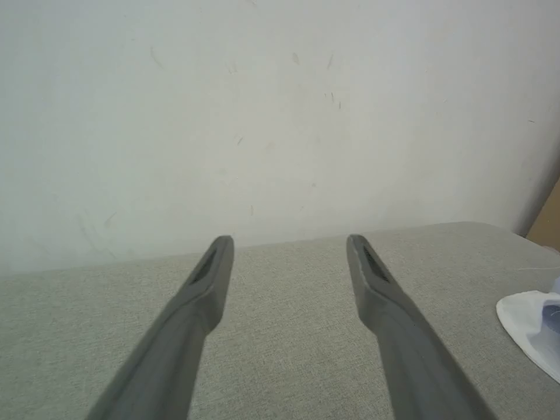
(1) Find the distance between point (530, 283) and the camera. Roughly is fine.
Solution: ~34 cm
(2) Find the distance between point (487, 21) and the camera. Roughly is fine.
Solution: ~45 cm
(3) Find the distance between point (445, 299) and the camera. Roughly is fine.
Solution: ~31 cm
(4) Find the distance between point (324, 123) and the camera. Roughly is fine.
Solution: ~48 cm
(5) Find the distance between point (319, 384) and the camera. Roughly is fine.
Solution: ~22 cm
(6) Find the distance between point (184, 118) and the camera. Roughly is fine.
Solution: ~43 cm
